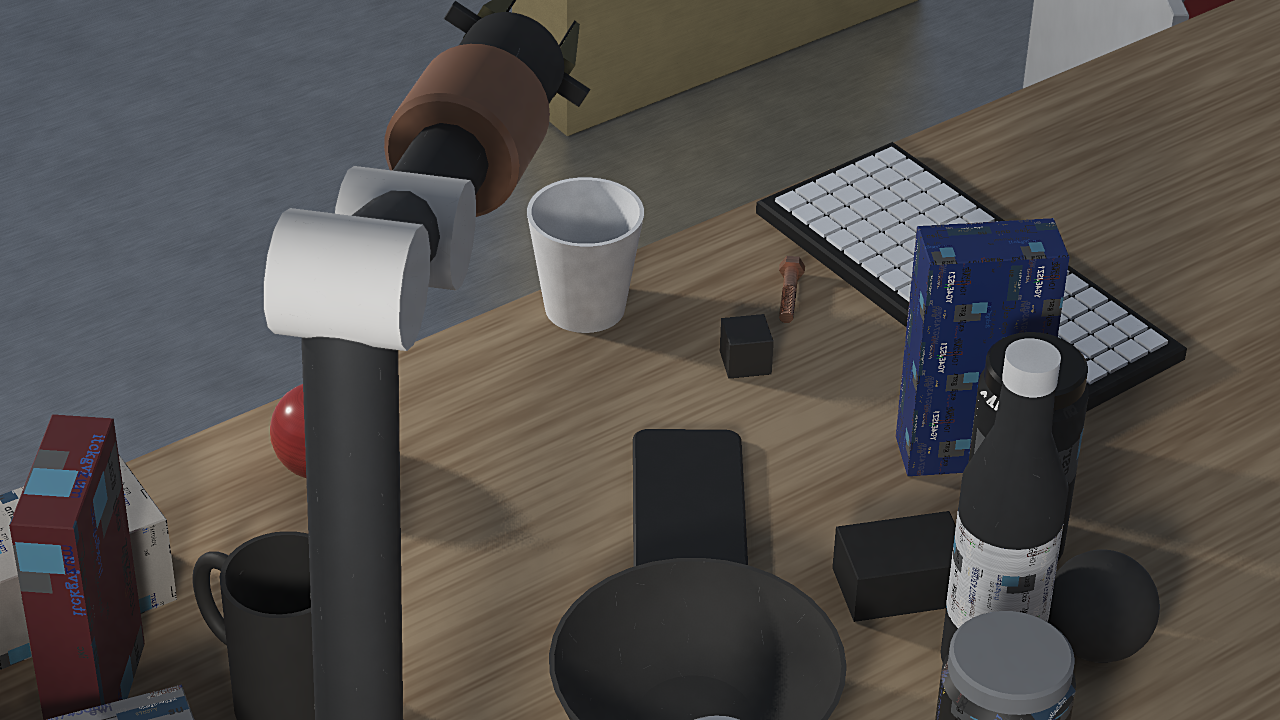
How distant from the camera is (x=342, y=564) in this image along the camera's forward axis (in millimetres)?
1182

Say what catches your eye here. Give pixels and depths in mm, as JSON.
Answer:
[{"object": "box", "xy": [964, 321], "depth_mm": 1664}, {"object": "bottle", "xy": [1011, 500], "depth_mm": 1504}]

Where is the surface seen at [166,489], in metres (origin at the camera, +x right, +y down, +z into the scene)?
(-0.300, 0.082, 1.720)

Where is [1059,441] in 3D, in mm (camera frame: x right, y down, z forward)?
(247, 48, 1598)

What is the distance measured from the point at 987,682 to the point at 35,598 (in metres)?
0.512

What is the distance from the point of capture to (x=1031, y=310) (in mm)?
1665

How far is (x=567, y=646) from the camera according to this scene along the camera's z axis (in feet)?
5.122

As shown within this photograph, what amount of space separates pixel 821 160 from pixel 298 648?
195.7 centimetres

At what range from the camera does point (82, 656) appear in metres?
1.492

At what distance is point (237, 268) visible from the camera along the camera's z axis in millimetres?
3179

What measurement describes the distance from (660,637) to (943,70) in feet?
6.699

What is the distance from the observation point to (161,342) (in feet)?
10.073

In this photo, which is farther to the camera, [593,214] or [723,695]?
[593,214]

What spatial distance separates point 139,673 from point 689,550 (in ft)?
1.117

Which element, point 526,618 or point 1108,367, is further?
point 1108,367

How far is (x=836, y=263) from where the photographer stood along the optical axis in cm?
189.8

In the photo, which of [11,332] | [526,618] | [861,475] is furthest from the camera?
[11,332]

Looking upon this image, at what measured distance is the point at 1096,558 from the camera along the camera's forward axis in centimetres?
158.9
